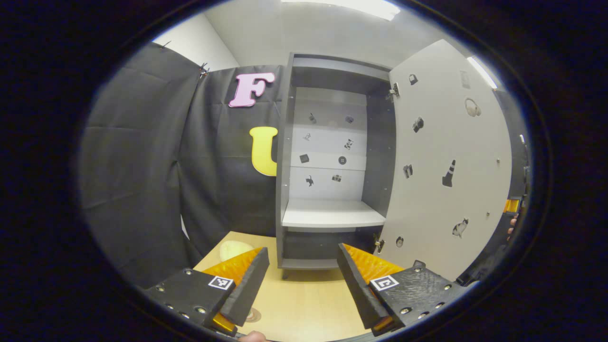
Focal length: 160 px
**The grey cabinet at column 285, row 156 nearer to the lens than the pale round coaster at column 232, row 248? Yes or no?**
Yes.

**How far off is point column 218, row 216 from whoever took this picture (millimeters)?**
Roughly 885 mm.

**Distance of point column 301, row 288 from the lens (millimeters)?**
Roughly 487 mm.

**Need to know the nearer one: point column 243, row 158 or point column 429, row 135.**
Point column 429, row 135.

